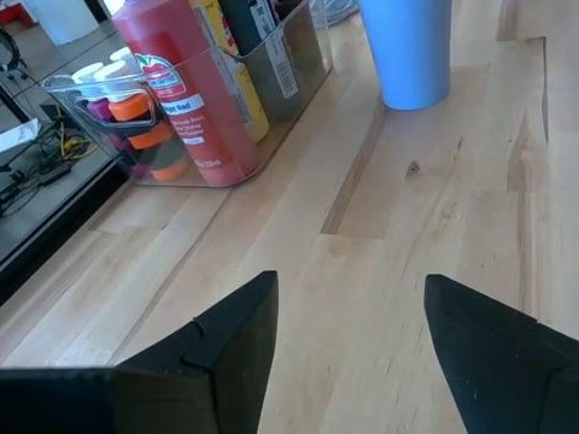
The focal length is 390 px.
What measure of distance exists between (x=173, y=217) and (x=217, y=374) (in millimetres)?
275

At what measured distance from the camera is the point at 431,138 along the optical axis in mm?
291

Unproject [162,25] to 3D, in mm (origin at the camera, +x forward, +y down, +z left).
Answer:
(240, -115, 76)

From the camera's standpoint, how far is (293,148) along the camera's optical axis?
34.2 centimetres

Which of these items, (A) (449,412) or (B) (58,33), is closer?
(A) (449,412)

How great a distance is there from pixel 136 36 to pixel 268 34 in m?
0.122

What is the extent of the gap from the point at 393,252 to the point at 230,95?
17.0 cm

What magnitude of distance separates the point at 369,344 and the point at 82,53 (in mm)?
5169

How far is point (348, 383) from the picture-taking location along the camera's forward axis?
178mm

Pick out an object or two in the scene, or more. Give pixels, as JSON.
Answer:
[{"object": "transparent bin", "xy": [310, 46]}]

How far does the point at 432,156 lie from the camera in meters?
0.276

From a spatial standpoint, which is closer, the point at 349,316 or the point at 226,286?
the point at 349,316

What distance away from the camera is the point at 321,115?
14.56 inches

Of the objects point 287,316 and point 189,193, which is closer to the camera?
point 287,316

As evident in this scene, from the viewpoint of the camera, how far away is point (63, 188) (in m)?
2.478

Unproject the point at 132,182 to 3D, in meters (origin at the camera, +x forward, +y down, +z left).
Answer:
(0.387, -0.033, 0.151)

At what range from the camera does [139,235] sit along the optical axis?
0.321m

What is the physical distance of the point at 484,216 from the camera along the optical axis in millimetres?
221
